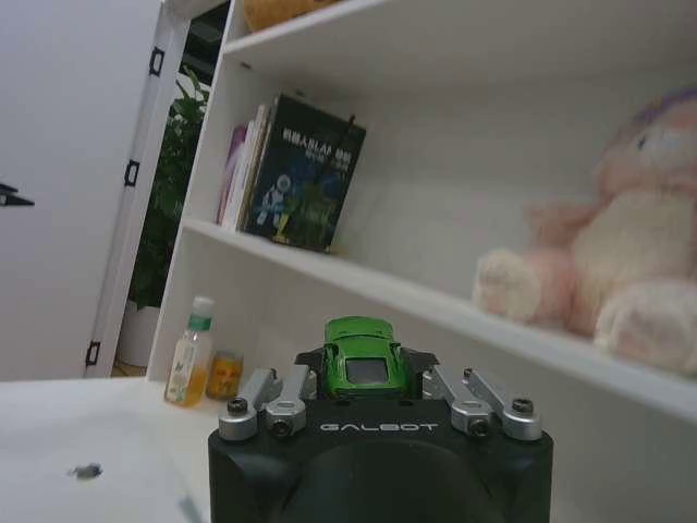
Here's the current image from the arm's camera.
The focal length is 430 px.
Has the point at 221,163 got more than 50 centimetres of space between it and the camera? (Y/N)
Y.
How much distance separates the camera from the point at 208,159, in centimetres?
Approximately 82.4 centimetres.
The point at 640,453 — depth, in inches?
The depth is 18.0 inches.
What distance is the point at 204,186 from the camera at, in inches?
It's about 32.4 inches away.
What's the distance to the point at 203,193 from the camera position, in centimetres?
Maybe 82.4 centimetres.
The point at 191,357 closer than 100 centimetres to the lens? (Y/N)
Y.
